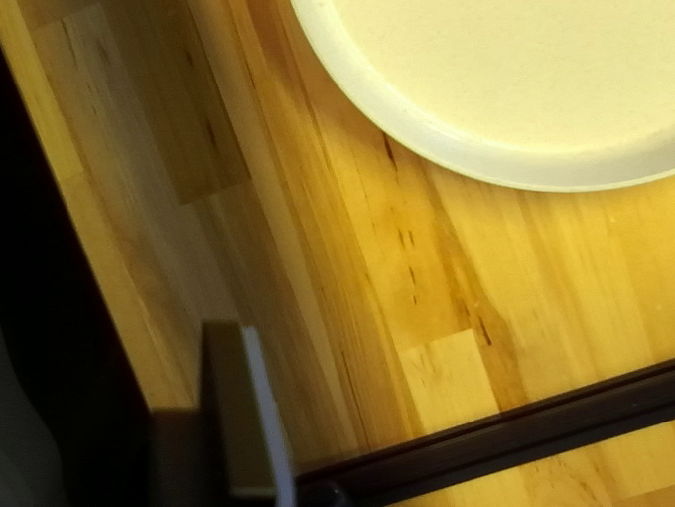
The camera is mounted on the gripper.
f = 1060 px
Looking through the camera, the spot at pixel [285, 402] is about 0.507 metres away.
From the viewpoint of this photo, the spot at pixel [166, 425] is 0.130 metres away.
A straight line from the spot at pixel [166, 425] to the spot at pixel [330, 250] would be 0.365 metres long.
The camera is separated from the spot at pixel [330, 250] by 0.494 metres.
